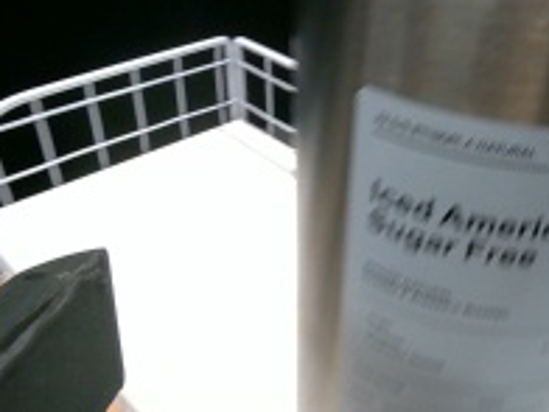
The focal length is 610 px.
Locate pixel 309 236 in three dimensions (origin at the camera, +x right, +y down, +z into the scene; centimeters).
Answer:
(0.9, 0.7, 14.3)

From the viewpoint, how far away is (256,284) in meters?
0.267

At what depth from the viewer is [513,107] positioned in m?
0.096

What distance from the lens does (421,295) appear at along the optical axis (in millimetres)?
122

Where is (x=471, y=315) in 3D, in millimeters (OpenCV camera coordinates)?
(40, 22, 119)

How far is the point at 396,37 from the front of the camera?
0.100 metres

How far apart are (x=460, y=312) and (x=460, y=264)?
0.012 meters

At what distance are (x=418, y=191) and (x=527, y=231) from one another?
0.021m

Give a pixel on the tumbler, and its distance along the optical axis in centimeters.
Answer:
(505,208), 10.5 centimeters

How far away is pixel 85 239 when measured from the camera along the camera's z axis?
11.61 inches

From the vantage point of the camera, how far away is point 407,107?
0.104 m

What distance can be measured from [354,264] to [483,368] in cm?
3.6

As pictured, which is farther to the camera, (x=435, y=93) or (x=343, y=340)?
(x=343, y=340)

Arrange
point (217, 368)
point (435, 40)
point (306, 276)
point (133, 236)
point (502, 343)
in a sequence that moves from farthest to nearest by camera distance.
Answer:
point (133, 236)
point (217, 368)
point (306, 276)
point (502, 343)
point (435, 40)

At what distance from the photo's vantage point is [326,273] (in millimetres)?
139

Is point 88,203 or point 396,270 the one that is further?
point 88,203

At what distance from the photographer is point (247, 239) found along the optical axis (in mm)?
292

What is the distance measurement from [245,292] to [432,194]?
16.3 centimetres
